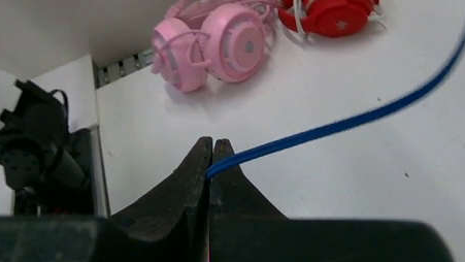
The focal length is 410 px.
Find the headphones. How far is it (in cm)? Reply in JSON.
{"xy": [214, 36], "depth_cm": 50.4}
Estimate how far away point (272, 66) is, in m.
0.575
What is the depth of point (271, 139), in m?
0.482
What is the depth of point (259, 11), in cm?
60.2
